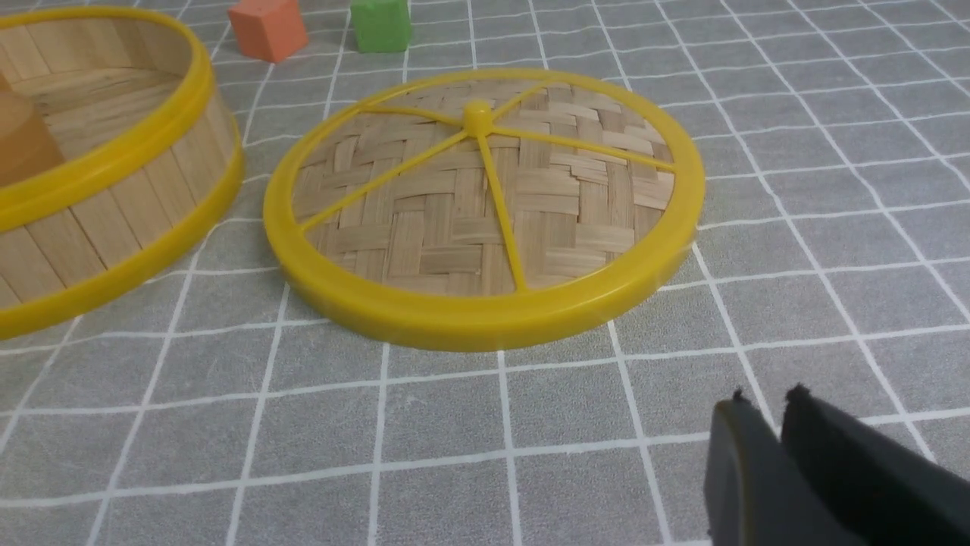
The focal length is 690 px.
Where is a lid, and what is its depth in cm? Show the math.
Location: (485, 205)
Endpoints: (267, 233), (704, 187)
Span in pixels = √((704 - 267)² + (233 - 187)²) = 439 px
True span ≈ 21.2 cm
Depth = focal length × true span / span in pixels = 690 × 21.2 / 439 = 33.3 cm
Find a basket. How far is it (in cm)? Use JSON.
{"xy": [114, 221], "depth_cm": 31.5}
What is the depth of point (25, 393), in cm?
28.7
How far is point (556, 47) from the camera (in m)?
0.495
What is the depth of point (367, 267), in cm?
30.3
